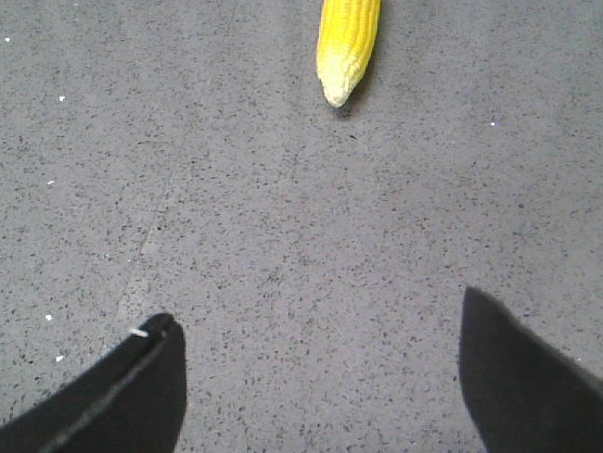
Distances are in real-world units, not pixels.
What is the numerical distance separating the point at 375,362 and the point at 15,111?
327 mm

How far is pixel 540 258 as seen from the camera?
1.054 ft

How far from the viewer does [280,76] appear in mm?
437

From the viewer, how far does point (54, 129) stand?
39.9 centimetres

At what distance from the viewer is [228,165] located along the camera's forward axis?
37.4 centimetres

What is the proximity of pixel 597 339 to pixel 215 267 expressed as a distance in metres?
0.216

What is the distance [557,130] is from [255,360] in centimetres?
27.6

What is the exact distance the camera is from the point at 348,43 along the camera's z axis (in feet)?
1.303

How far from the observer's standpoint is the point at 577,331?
0.956ft

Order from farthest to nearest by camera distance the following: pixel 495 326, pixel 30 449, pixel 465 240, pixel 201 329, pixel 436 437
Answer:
pixel 465 240 → pixel 201 329 → pixel 436 437 → pixel 495 326 → pixel 30 449

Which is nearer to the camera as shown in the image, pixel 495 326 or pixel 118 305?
pixel 495 326

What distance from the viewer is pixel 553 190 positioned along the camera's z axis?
0.354 metres

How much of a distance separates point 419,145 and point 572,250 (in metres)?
0.124

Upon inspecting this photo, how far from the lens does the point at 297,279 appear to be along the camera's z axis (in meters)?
0.316

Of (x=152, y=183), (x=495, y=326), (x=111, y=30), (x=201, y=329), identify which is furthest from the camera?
(x=111, y=30)

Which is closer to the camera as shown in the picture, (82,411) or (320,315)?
(82,411)

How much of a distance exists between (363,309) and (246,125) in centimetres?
17.4

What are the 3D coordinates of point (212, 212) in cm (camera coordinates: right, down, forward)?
(-5.8, -0.9, 34.9)

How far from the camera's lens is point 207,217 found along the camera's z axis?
0.346 metres

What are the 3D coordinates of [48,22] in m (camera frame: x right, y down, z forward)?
(-0.231, -0.186, 0.490)

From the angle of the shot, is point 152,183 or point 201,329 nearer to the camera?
point 201,329

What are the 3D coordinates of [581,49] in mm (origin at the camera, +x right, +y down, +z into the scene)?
(242, -153, 452)

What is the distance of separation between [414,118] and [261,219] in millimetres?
148
